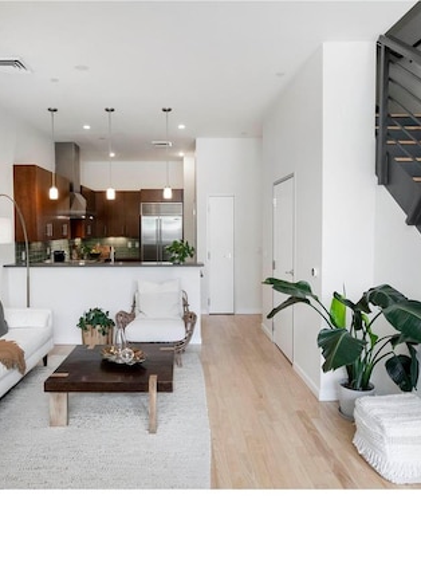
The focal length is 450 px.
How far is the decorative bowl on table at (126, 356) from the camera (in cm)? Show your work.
Endpoints: (102, 352), (145, 358)
Physical span ≈ 35.8 cm
Span in pixels = sqrt((145 - 102)^2 + (358 - 352)^2) = 43 px
Distance = focal length * physical span / span in pixels = 450 * 35.8 / 43 = 374.7 cm
